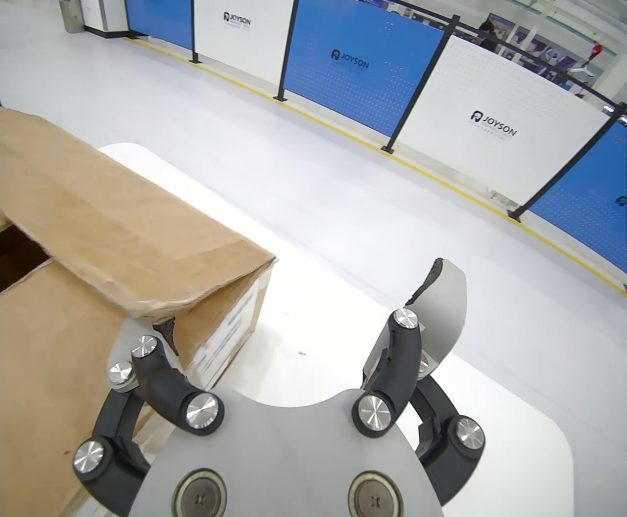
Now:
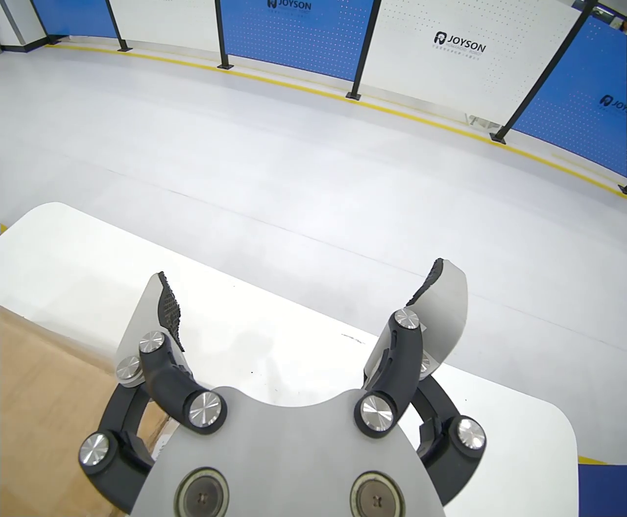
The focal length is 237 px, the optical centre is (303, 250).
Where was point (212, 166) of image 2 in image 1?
[250, 176]
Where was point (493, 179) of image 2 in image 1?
[505, 250]
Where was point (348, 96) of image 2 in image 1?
[382, 148]
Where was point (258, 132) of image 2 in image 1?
[297, 158]
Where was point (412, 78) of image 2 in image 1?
[444, 145]
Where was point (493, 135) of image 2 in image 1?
[510, 212]
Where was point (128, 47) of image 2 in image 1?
[199, 60]
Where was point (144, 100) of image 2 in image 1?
[203, 107]
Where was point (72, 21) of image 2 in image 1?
[156, 24]
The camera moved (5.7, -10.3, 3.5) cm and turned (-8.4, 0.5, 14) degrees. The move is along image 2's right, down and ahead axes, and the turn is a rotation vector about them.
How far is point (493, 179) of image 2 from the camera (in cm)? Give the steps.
Same point in image 1: (505, 250)
Lens distortion: too large to triangulate
Estimated depth ≈ 185.4 cm
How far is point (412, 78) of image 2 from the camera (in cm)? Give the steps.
Same point in image 1: (444, 145)
Lens distortion: too large to triangulate
Estimated depth ≈ 208.5 cm
